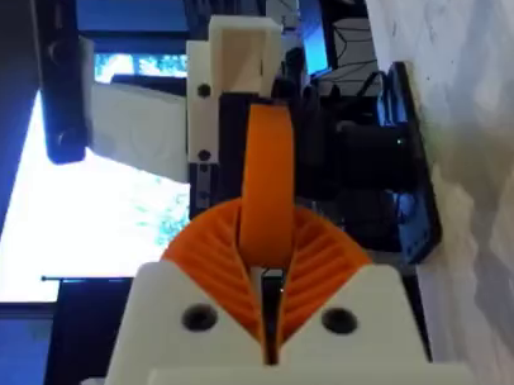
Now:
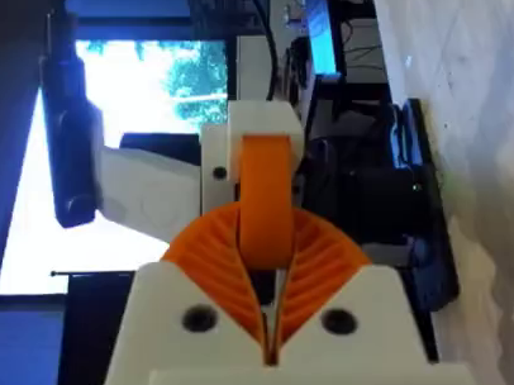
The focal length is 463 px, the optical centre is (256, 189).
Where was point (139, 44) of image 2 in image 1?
[137, 59]
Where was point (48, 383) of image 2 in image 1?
out of view
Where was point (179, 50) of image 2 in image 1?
[176, 63]
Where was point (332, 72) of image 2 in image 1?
[324, 68]
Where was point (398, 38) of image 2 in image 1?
[384, 12]
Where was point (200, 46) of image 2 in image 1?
hidden
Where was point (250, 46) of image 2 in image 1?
hidden
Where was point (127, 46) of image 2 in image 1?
[127, 59]
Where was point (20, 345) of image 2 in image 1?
[8, 353]
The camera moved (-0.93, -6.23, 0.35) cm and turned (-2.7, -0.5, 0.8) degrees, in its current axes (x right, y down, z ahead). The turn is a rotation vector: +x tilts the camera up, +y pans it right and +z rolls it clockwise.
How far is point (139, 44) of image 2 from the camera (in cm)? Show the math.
In image 1: (137, 59)
Lens distortion: small
Corrected for the turn = (137, 59) rotated by (2.7, 0.5, -0.8) degrees = (138, 37)
Shift in y = 37 - 44 = -7 px, too small to triangulate
Estimated depth ≈ 320.5 cm
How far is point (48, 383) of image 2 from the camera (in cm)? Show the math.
In image 1: out of view, so can't triangulate
Estimated depth ≈ 205.3 cm
